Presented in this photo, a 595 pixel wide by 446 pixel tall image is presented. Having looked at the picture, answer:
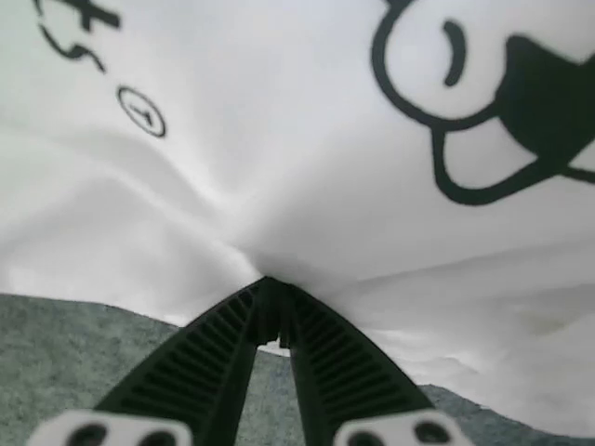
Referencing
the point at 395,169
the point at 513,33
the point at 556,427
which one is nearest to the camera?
the point at 513,33

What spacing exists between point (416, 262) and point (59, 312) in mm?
114

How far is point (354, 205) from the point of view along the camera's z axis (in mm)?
103

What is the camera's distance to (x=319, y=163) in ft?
0.319

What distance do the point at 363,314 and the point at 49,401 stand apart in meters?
0.138

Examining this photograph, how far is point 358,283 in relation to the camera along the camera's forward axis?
0.123 meters

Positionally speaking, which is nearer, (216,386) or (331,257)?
(216,386)

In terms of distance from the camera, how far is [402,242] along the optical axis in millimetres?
109

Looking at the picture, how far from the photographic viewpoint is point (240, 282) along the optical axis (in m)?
0.130

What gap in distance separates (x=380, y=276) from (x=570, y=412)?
0.322 ft

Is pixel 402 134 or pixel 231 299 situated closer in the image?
pixel 402 134

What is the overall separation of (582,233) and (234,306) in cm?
9.0

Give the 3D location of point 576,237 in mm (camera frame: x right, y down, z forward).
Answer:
(67, 3, 104)

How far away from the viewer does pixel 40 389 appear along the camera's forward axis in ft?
0.544

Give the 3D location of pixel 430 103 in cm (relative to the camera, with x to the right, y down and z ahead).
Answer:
(2.6, -2.5, 8.7)

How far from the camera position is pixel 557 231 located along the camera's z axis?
0.103 meters

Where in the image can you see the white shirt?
[280,139]

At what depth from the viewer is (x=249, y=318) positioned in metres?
0.108
